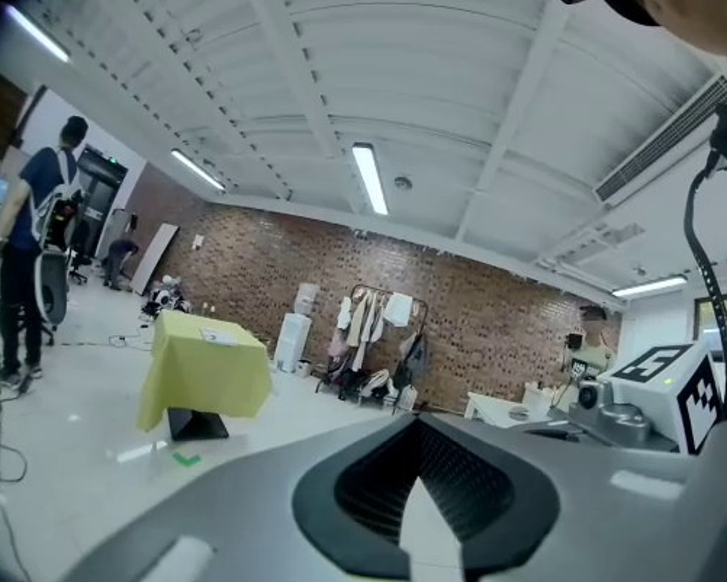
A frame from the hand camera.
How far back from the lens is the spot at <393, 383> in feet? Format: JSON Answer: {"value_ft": 8.9}
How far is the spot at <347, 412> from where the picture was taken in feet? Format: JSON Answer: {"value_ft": 7.7}
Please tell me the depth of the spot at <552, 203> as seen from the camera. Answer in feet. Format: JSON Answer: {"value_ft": 5.9}
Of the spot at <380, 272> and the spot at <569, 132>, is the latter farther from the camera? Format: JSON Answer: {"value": false}
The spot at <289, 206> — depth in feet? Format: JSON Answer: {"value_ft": 13.1}
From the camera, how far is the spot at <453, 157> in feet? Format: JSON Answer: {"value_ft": 6.4}
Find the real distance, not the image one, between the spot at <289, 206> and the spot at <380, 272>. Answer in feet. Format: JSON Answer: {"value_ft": 7.1}
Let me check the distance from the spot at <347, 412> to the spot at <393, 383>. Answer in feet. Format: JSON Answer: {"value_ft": 2.4}
